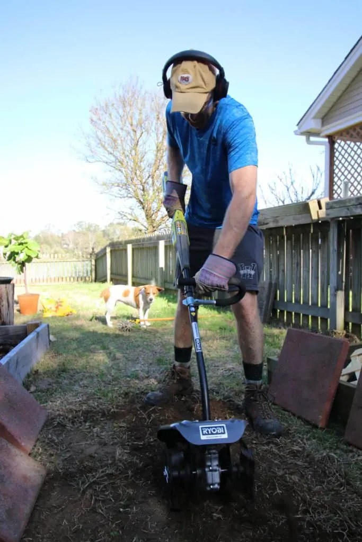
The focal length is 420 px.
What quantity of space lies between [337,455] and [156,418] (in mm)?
939

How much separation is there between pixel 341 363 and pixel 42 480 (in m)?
1.67

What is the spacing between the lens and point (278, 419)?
7.93 feet

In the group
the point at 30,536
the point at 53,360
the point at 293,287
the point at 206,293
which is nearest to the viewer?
the point at 30,536

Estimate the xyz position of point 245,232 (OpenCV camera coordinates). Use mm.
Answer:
(326, -196, 2111)

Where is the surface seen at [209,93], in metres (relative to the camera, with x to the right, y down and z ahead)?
(0.14, -0.91, 2.14)

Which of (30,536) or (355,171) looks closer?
(30,536)

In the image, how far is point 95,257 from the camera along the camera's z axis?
18969 millimetres

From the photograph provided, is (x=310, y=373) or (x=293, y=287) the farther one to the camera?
(x=293, y=287)

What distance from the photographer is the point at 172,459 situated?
4.95ft

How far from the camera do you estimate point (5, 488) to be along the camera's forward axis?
1.52 meters

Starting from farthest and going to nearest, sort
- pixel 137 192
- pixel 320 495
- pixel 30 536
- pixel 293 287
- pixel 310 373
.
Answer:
pixel 137 192, pixel 293 287, pixel 310 373, pixel 320 495, pixel 30 536

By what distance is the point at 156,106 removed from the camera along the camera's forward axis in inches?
722

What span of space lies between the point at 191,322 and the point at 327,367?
1010 millimetres

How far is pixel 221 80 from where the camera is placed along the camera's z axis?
221 cm

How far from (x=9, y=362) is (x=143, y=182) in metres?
16.6

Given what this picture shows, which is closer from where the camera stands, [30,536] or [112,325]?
[30,536]

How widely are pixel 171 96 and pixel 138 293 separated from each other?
4.12 meters

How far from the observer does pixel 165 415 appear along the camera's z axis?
2.33 m

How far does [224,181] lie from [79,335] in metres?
3.49

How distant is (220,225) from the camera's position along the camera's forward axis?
2.53 m

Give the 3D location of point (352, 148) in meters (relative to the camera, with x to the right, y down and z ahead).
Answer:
(4.34, -3.11, 10.62)

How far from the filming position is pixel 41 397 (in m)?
2.83
